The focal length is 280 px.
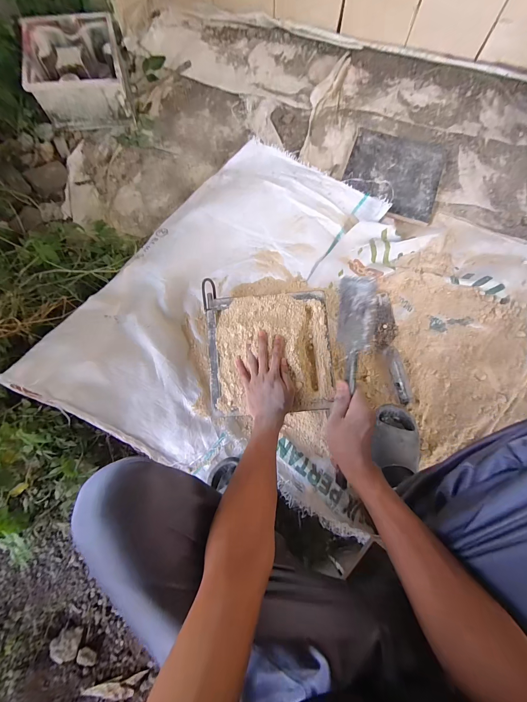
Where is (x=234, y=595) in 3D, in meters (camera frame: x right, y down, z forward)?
(-0.025, 0.209, 0.241)

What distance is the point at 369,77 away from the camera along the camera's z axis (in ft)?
2.73

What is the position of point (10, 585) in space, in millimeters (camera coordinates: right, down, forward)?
(-508, 471, 567)

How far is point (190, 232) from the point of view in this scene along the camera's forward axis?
2.342 ft

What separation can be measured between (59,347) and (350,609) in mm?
657

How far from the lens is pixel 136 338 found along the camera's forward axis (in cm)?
64.4

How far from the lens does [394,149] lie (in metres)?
0.76

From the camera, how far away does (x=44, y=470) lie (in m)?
0.61

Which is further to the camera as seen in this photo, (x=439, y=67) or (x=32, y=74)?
(x=439, y=67)

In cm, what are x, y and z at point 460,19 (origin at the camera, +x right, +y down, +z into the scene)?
(50.6, -85.2, 72.5)

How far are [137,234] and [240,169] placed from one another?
0.32 meters

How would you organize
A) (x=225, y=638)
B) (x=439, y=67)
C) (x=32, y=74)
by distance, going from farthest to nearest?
(x=439, y=67)
(x=32, y=74)
(x=225, y=638)

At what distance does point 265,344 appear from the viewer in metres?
0.54

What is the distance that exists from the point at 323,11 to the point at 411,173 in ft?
1.88

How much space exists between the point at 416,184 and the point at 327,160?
243mm

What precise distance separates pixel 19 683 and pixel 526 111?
1751 mm

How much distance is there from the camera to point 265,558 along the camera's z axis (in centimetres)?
28.9

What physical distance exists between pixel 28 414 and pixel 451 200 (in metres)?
1.09

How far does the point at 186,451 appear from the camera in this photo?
0.63 m

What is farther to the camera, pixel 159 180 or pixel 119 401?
pixel 159 180

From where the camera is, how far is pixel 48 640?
55.2 cm

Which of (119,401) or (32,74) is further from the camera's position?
(32,74)

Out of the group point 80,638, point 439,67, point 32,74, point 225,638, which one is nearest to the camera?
point 225,638
